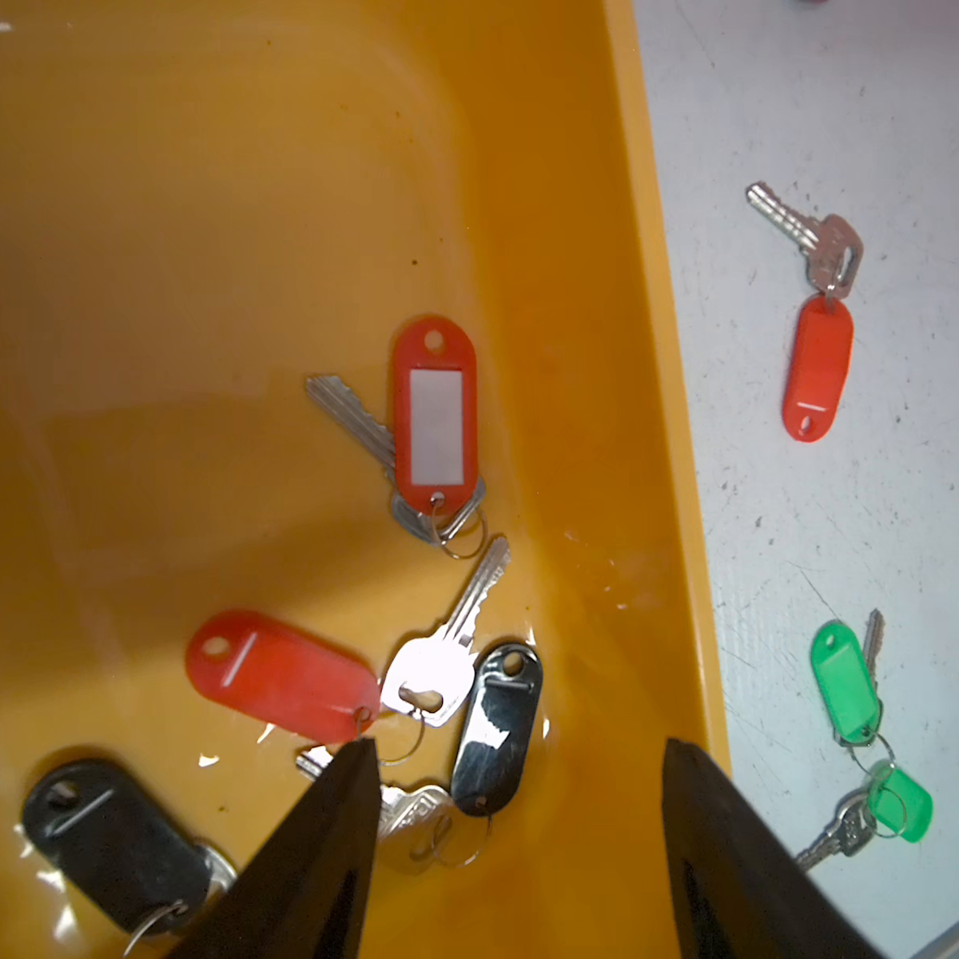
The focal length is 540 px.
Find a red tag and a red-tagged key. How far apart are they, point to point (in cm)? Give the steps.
Red tag: pixel (825, 328), depth ≈ 19.1 cm
Red-tagged key: pixel (255, 664), depth ≈ 13.6 cm
Offset across the image ≈ 19.9 cm
Depth offset = 19.1 - 13.6 = 5.5 cm
Total distance = sqrt(offset across the image^2 + depth offset^2) = sqrt(19.9^2 + 5.5^2) = 20.6 cm
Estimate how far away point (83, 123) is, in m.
0.115
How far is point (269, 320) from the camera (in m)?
0.131
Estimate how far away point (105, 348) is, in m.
0.120
